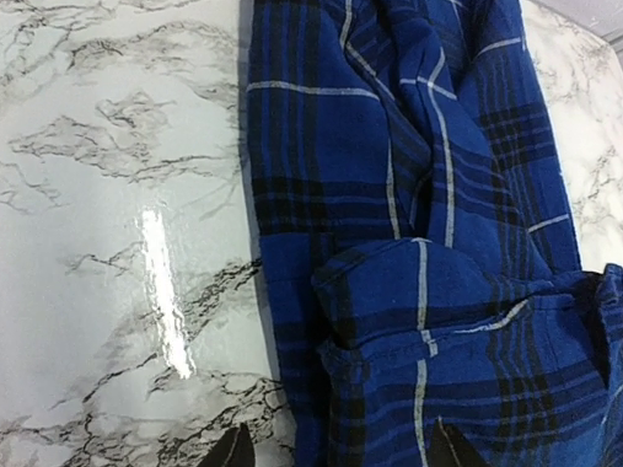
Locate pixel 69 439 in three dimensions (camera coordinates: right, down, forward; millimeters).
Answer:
(-95, 79, 129)

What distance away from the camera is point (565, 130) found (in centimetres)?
32.5

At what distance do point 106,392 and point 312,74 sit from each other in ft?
0.527

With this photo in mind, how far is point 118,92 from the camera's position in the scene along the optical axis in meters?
0.164

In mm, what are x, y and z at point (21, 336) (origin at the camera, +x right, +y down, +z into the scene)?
(-112, 39, 130)

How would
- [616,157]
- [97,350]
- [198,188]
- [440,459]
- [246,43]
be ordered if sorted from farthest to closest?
[616,157] > [246,43] > [198,188] > [97,350] > [440,459]

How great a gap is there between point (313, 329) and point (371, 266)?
0.114 ft

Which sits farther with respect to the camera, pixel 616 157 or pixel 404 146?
pixel 616 157

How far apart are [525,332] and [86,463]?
0.196 meters

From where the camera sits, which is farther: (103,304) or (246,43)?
(246,43)

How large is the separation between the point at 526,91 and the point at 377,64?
110mm

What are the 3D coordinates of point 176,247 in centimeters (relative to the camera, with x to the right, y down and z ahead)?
(-5.5, 0.6, 16.4)

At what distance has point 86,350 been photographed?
14.0 cm

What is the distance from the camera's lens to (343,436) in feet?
0.428

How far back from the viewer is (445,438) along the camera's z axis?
80mm

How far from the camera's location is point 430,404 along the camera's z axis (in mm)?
151

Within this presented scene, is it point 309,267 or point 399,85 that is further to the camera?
point 399,85

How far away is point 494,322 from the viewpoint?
0.165 meters

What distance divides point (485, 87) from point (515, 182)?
0.213 ft

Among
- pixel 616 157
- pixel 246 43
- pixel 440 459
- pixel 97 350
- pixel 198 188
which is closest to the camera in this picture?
pixel 440 459

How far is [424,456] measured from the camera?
0.492 ft

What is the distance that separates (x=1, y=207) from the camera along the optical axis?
135mm

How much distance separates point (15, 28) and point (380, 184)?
19.4cm
